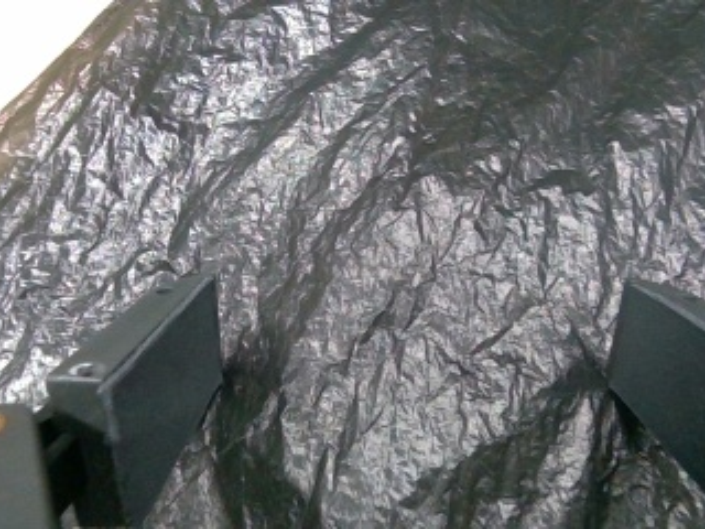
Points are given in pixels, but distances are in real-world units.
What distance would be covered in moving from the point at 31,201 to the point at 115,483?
0.112 m

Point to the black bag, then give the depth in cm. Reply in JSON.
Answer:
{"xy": [430, 166], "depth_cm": 14.8}

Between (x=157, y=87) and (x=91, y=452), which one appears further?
(x=157, y=87)

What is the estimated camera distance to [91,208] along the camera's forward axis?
0.141 metres

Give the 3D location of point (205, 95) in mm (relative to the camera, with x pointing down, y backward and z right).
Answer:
(-56, -160, -48)

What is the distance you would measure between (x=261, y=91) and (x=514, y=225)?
0.306ft

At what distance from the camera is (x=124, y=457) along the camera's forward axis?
6.4 centimetres

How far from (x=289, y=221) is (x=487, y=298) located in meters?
0.060

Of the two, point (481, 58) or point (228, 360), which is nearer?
point (228, 360)

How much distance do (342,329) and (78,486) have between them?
74mm

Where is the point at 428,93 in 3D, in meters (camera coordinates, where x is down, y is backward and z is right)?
(-0.057, -0.158, 0.025)

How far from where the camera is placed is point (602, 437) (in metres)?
0.095

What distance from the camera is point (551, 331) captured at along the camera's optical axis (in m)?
0.124

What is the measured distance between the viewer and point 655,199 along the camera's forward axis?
0.135m

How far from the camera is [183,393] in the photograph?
0.267 feet

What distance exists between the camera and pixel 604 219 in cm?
13.4

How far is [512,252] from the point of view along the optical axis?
0.134m

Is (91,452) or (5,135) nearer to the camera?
(91,452)
